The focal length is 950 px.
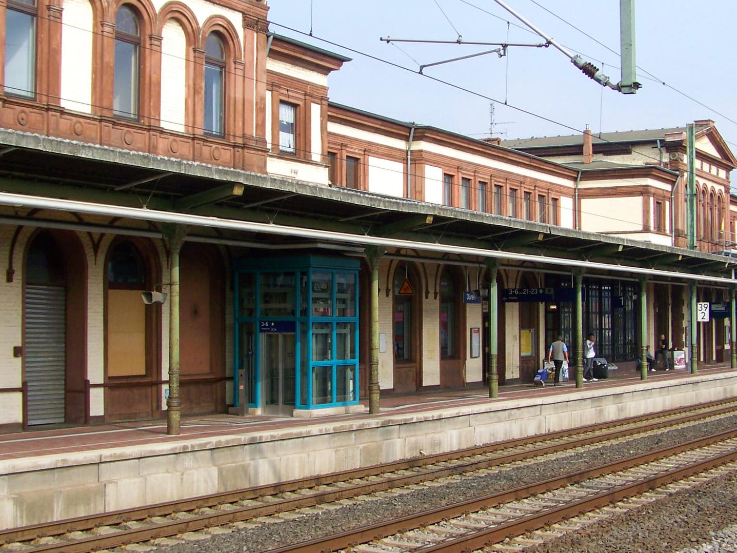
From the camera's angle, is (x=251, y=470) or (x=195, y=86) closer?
(x=251, y=470)

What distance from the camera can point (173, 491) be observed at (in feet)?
37.2

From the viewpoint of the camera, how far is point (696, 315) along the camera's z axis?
3474 centimetres

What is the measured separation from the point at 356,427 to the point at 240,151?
6.30 meters

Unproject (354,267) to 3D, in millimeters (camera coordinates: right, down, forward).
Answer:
(-257, -170, 17064)

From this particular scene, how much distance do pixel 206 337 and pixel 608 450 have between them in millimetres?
7275

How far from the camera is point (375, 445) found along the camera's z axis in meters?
14.5

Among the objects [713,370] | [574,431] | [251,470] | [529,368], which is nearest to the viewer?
[251,470]

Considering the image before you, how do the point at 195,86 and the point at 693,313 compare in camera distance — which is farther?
the point at 693,313

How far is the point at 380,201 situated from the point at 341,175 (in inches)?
371

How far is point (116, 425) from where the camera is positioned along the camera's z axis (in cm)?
1437

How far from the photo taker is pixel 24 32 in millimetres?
14282

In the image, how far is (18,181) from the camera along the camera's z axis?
36.4ft

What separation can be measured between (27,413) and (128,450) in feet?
11.7

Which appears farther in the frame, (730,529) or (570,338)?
(570,338)

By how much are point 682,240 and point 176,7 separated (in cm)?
3147

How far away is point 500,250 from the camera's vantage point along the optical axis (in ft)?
64.6

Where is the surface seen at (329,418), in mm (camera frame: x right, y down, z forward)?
(-643, 2310, 15512)

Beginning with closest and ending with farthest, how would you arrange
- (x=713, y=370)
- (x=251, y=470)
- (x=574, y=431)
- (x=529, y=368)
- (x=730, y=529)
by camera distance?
(x=730, y=529) → (x=251, y=470) → (x=574, y=431) → (x=529, y=368) → (x=713, y=370)

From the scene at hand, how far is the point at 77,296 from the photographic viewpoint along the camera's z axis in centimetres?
1453

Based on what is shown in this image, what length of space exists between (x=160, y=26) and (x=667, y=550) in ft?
38.6

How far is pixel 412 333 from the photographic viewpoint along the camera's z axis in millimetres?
22900

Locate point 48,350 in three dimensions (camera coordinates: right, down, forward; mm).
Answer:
(-4818, 1116, 14366)
